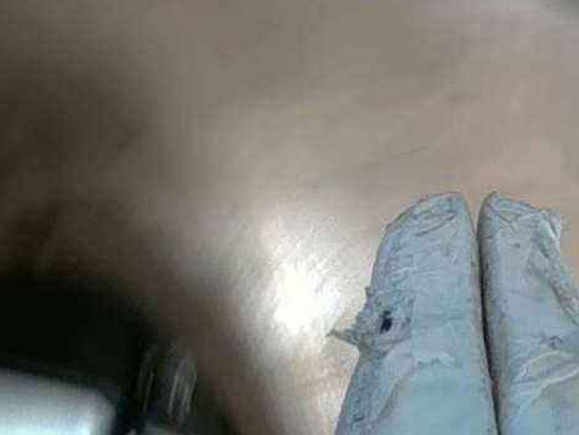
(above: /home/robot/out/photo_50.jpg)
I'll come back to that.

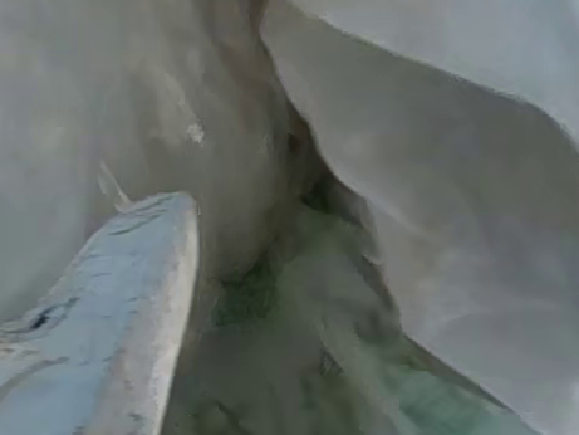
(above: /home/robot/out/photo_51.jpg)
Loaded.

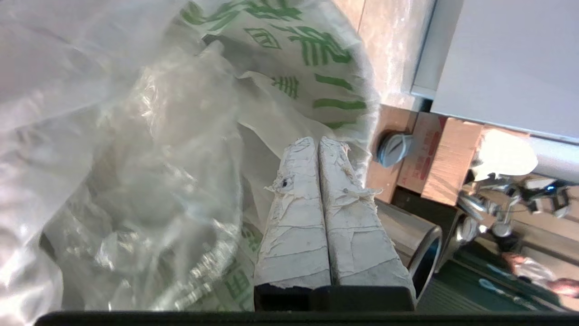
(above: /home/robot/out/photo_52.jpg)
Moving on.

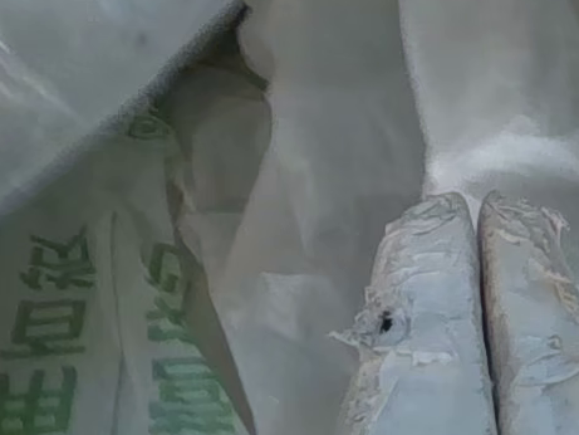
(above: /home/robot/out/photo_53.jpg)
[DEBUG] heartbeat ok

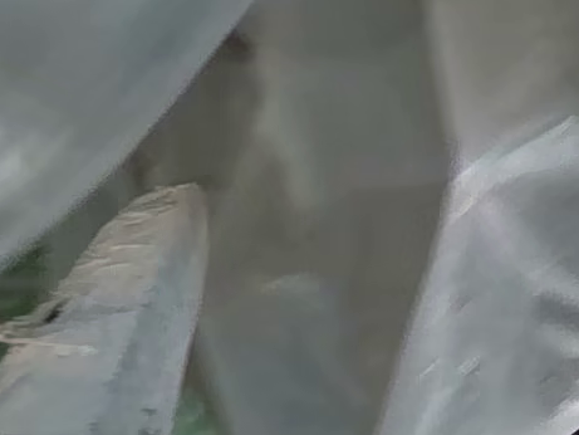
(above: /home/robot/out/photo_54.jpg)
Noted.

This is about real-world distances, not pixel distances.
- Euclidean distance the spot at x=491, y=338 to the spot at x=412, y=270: 0.02 meters.
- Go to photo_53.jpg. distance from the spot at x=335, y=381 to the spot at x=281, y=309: 0.02 meters.
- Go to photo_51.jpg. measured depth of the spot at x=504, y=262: 0.16 meters.
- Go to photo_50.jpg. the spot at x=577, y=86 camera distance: 0.69 meters.
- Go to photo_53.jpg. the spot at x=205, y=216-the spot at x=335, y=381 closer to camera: The spot at x=335, y=381.
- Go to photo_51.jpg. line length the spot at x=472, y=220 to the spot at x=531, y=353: 0.03 meters.
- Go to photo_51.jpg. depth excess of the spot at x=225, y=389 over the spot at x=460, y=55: 0.08 meters.
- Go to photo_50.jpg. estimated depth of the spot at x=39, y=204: 0.65 meters.
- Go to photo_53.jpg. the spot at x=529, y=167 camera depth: 0.15 meters.
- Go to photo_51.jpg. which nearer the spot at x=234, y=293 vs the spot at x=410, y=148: The spot at x=410, y=148.
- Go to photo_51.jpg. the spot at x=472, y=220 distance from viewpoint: 0.16 meters.
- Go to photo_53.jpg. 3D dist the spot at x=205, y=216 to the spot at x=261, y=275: 0.03 meters.
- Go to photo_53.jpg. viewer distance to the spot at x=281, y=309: 0.17 meters.
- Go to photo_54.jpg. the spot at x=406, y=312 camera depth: 0.13 meters.
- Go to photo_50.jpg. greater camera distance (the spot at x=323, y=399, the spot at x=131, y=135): The spot at x=323, y=399.
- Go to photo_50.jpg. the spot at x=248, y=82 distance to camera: 0.64 meters.
